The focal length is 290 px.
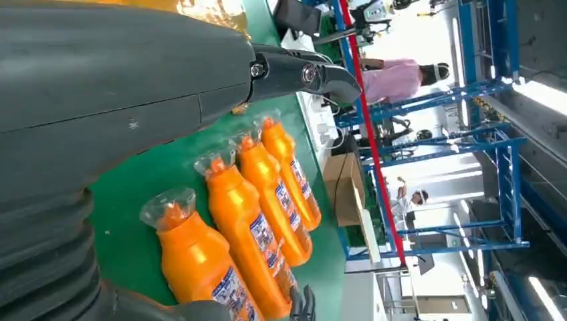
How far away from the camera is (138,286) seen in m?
0.310

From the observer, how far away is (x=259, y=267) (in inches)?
17.30

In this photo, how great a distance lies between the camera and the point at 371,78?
2.466 m

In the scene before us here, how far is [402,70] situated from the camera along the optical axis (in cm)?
246.1

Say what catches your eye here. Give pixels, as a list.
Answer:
- bottles [201,261]

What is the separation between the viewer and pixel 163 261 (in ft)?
1.096

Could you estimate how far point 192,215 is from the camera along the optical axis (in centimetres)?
34.3

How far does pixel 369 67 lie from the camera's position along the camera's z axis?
8.304ft
